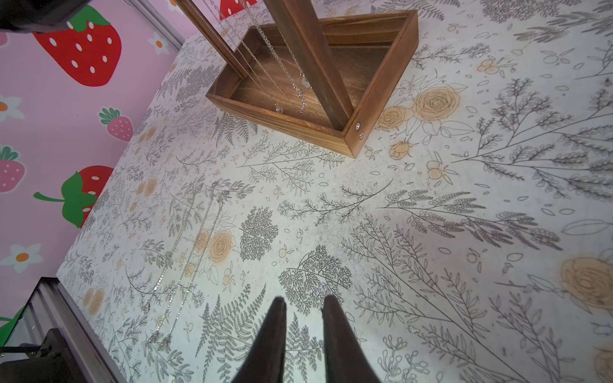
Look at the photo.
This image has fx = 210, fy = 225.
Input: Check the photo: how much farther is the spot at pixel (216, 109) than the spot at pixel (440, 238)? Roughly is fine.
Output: 25 centimeters
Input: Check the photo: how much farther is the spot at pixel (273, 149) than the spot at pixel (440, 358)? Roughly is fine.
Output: 16 centimeters
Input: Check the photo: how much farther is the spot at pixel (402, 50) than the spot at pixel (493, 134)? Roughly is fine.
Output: 5 centimeters
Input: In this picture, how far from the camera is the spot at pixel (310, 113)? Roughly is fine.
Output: 29 centimeters
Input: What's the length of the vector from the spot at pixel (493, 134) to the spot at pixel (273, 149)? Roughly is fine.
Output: 24 centimeters
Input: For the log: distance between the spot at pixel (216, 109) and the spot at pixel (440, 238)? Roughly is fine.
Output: 42 centimeters
